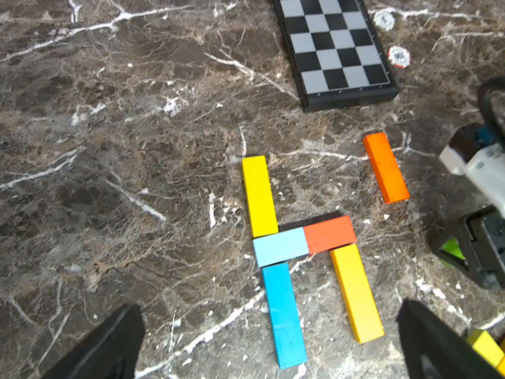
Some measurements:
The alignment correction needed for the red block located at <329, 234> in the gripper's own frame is 2.9 inches right and 5.4 inches down.
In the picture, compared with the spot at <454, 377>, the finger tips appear higher.
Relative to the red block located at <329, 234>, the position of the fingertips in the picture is lower.
